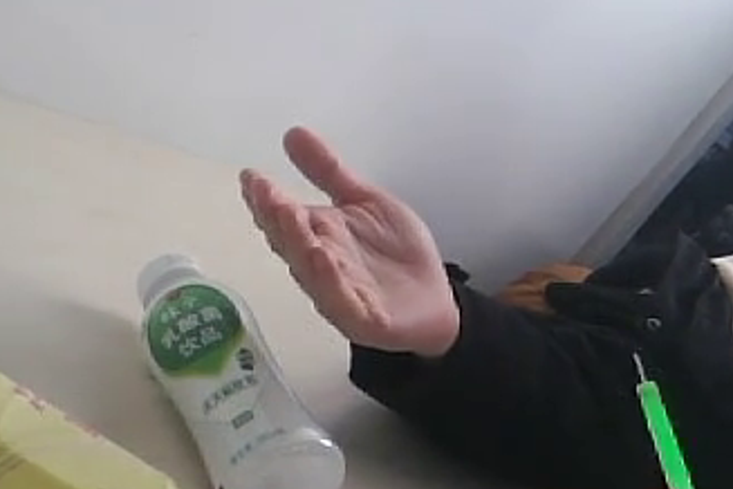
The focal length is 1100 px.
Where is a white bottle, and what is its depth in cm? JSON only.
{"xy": [279, 472], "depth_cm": 52.7}
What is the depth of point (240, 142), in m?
1.014
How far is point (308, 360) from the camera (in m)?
0.768
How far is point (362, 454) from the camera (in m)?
0.699
